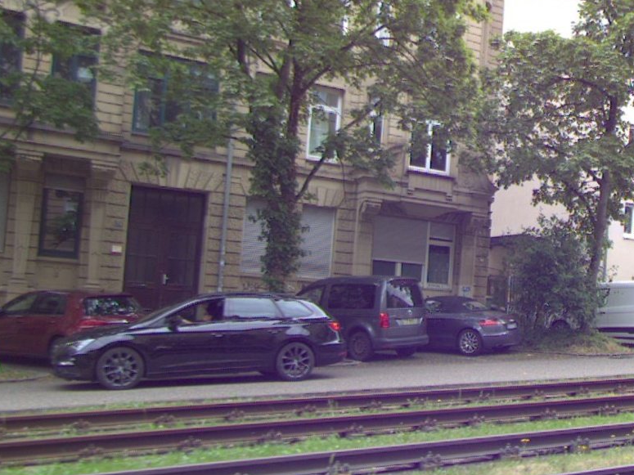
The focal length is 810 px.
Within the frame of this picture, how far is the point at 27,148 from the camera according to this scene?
2100cm

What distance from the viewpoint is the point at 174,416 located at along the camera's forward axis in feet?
28.8

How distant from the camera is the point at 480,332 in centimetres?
1860

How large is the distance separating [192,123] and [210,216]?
4831mm

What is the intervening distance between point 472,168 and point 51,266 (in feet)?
38.6

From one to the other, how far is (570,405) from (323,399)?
2.83 m

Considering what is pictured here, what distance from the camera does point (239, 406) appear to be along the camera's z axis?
9.03 meters

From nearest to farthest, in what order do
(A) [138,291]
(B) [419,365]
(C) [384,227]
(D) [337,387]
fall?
(D) [337,387] → (B) [419,365] → (A) [138,291] → (C) [384,227]

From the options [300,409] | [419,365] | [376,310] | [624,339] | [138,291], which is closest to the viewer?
[300,409]

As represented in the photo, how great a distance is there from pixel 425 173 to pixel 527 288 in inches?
213

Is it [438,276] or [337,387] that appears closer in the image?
[337,387]

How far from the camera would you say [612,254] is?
89.2ft

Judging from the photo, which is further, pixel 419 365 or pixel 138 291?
pixel 138 291

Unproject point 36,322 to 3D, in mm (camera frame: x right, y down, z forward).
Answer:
(-5080, 1549, 16531)

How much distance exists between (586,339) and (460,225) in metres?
6.82

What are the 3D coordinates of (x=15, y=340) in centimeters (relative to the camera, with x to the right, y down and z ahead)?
(-554, 191, 1685)

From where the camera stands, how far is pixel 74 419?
8618mm

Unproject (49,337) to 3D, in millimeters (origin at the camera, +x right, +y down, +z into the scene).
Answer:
(-4844, 1812, 16465)

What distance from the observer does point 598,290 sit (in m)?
19.5

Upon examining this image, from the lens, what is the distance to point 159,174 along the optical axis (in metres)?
22.6

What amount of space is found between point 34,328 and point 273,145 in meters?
5.48

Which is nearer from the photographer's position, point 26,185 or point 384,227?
point 26,185

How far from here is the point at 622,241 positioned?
27.4 m
